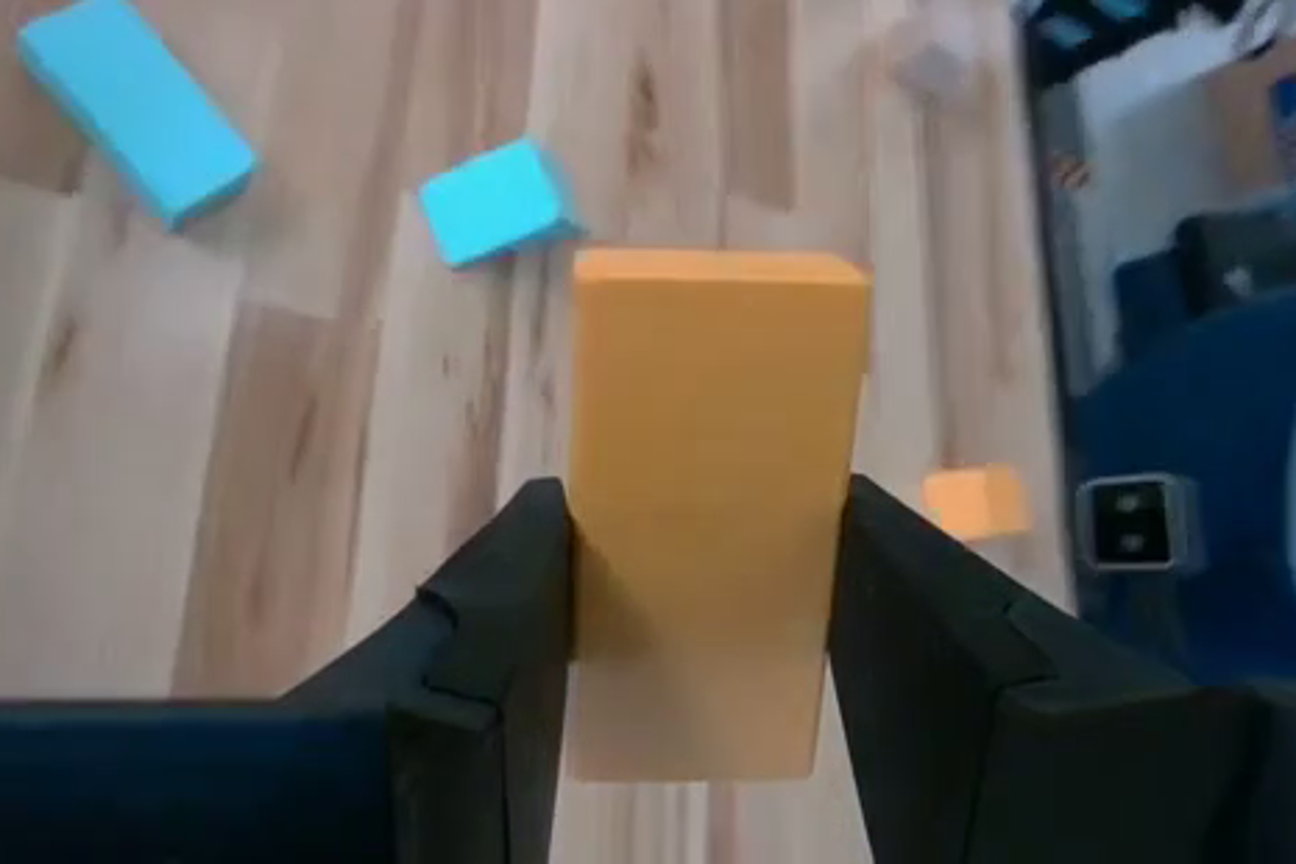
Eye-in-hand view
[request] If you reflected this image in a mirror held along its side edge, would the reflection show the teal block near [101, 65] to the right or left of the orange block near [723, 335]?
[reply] right
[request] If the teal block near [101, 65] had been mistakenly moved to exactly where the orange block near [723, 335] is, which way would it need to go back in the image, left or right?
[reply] left
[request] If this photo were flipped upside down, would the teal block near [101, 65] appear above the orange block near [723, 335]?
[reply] no
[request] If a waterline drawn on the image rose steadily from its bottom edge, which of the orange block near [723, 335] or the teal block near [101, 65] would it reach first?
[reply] the orange block
